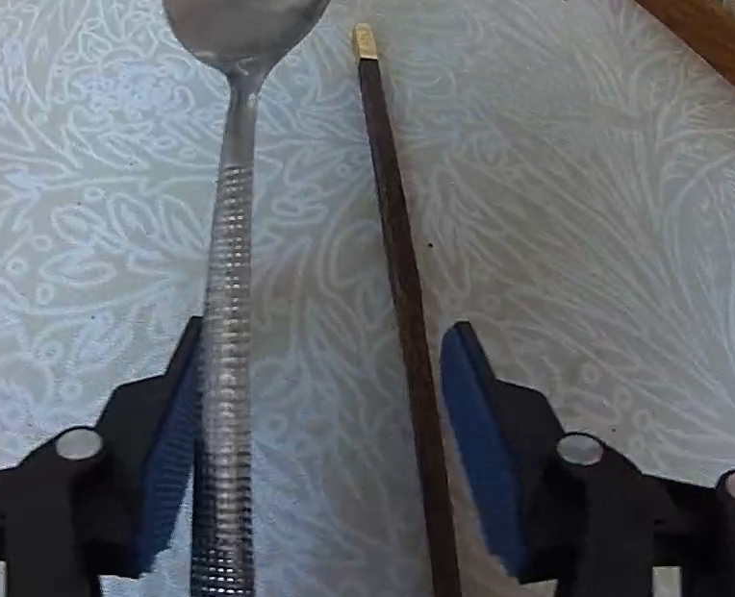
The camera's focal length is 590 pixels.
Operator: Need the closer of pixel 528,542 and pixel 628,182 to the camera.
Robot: pixel 528,542
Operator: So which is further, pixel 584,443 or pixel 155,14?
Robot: pixel 155,14
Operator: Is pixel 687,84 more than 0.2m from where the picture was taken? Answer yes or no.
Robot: yes
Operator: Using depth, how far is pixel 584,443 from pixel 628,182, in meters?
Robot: 0.138
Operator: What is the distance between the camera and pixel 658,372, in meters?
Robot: 0.153
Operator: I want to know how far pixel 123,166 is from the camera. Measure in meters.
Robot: 0.155
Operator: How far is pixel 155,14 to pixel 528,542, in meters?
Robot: 0.210
